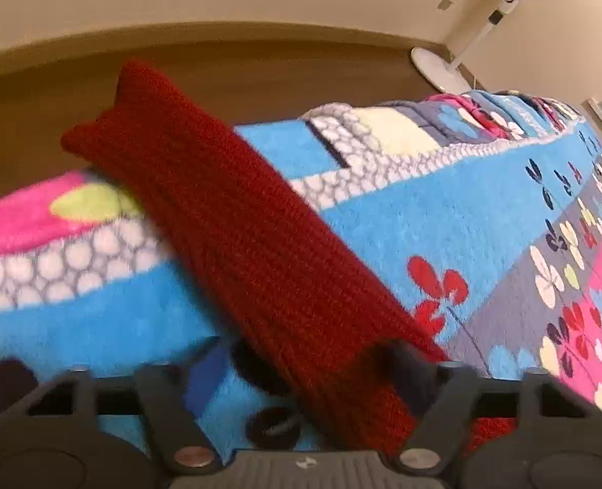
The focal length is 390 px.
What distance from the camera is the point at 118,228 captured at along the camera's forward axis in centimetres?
16.3

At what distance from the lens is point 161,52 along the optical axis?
3.055ft

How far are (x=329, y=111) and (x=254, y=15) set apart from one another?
998mm

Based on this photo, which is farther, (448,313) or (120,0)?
(120,0)

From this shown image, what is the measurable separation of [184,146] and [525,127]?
0.561 meters

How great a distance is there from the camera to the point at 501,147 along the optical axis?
1.352ft

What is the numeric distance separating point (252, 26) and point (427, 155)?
3.354 feet

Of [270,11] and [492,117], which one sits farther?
[270,11]

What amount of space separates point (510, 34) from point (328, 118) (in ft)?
5.725

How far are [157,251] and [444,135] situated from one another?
0.966 ft

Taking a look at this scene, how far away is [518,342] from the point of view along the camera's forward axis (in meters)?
0.259

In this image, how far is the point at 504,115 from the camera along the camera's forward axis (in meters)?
0.510

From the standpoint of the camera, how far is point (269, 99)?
1.037 m

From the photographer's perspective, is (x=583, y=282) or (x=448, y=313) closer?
(x=448, y=313)

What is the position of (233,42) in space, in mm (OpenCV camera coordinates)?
(-217, -643, 1092)

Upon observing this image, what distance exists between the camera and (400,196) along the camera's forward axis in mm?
264

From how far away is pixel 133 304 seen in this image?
0.150 m

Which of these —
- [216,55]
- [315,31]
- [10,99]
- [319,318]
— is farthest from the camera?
[315,31]

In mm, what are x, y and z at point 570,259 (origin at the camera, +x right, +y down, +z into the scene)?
(335, 17, 394)

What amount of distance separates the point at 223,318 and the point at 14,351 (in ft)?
0.308

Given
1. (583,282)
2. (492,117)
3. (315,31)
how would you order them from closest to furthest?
(583,282) → (492,117) → (315,31)

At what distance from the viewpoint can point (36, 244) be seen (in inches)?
5.61

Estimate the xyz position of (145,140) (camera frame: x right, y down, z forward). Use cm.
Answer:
(-7.6, -5.1, 17.1)
